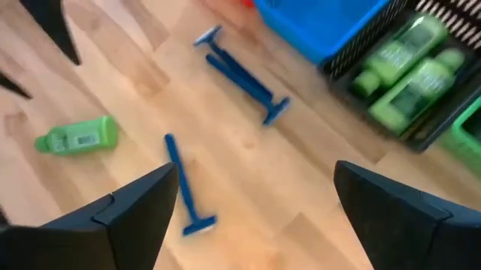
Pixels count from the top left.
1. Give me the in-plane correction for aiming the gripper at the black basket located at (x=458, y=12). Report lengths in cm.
21.0 to the right / 8.5 up
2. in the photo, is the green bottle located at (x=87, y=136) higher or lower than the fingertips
higher
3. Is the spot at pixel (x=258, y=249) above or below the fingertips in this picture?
below
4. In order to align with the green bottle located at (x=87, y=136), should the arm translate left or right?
left
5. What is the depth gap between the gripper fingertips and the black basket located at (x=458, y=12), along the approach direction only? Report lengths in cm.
17.8
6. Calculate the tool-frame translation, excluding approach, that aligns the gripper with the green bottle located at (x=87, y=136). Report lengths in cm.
18.7 to the left / 4.5 down
